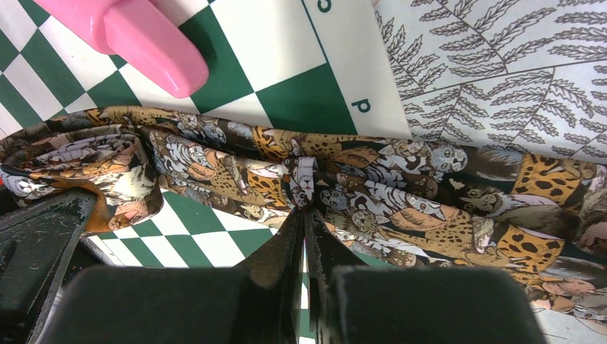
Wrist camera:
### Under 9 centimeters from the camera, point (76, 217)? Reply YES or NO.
NO

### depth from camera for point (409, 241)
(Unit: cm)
Approximately 13.0 centimeters

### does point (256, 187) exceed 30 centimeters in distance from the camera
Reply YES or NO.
NO

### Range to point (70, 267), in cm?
Approximately 31.8 centimeters

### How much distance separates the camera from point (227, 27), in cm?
Approximately 12.2 centimeters

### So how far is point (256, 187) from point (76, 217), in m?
Approximately 0.094 meters

